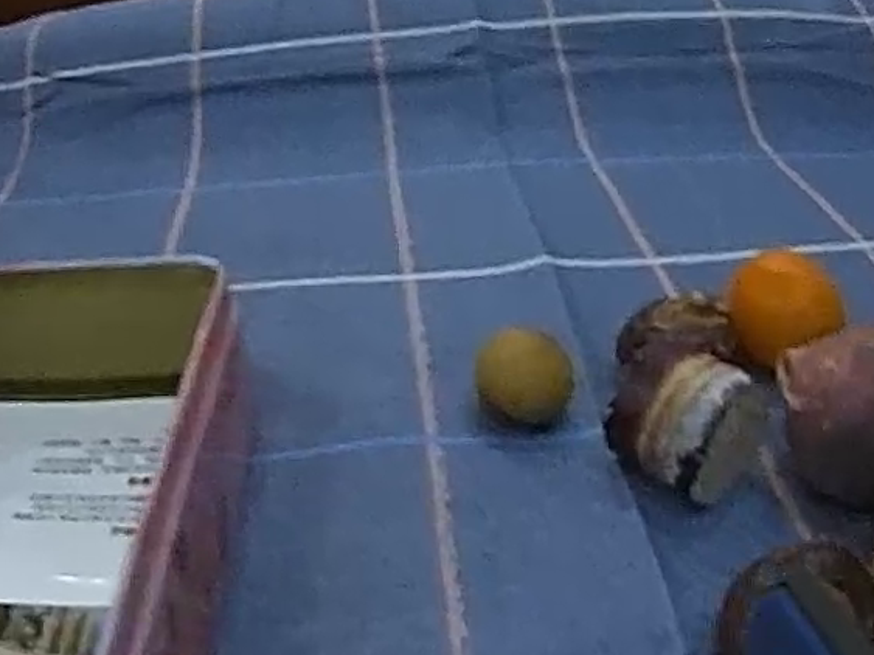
> Edge to edge, how wide is the green-brown fruit at (527, 373)? (Unit: inches)
1
> How far does the green-brown fruit at (527, 373) lie from the point of view of this shot? (Unit: inches)
10
